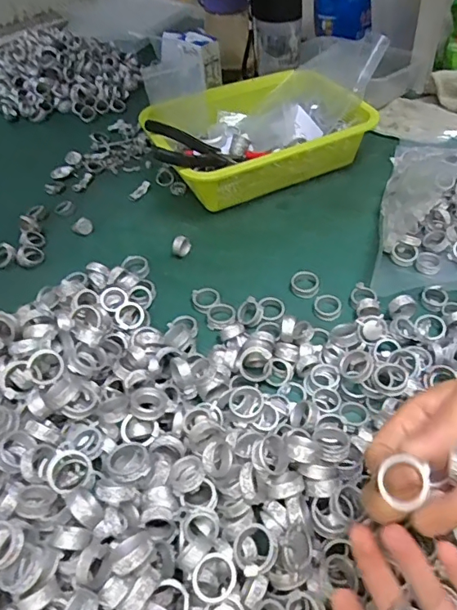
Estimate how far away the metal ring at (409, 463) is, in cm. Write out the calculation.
Edges: (404, 453), (404, 514)
Physical size: about 2.7 cm
Apparent size = 514 - 453 = 61 px
Focal length: about 500 px
Distance = focal length * physical size / apparent size = 500 * 2.7 / 61 = 22.1 cm
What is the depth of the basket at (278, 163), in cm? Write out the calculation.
Edges: (175, 169), (377, 112)
Physical size: about 27.6 cm
Apparent size = sqrt((377 - 175)^2 + (169 - 112)^2) = 210 px
Distance = focal length * physical size / apparent size = 500 * 27.6 / 210 = 65.7 cm
